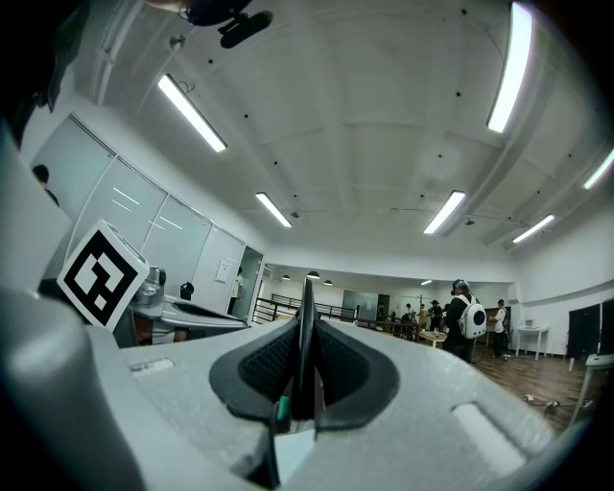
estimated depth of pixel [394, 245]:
141.2 in
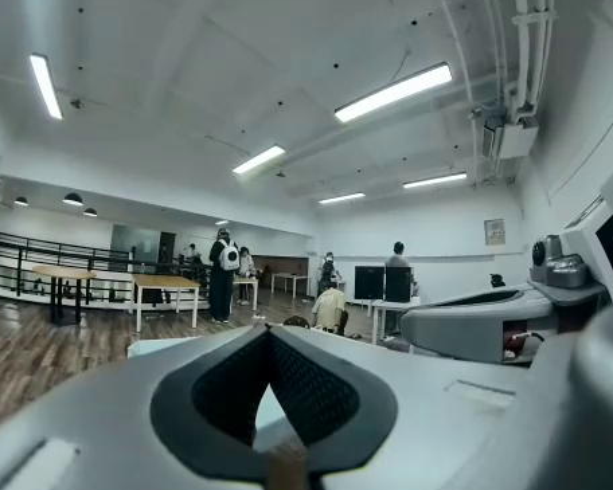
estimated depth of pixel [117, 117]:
87.3 in
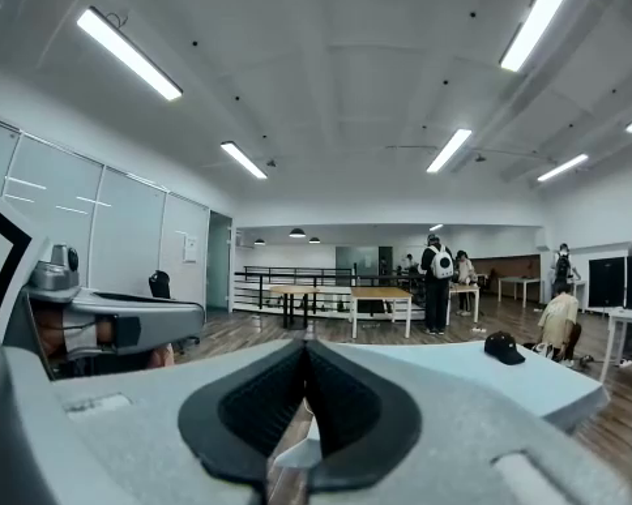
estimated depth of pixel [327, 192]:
171.4 in
